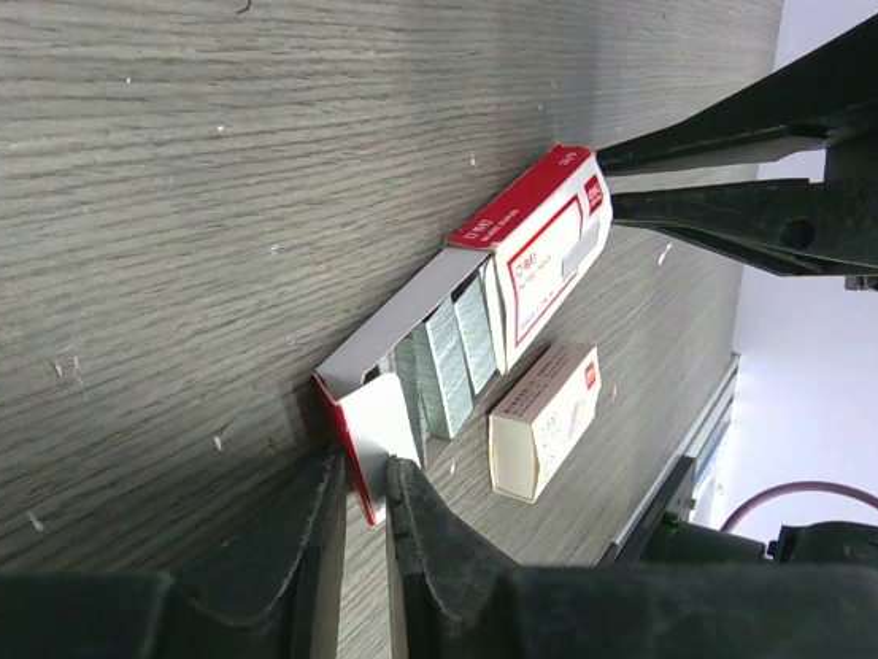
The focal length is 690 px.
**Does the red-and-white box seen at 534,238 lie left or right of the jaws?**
The answer is right.

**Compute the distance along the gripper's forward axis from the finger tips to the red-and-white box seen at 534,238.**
6.3 cm more.

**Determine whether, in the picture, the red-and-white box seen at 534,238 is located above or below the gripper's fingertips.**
The red-and-white box seen at 534,238 appears above the gripper's fingertips in the picture.

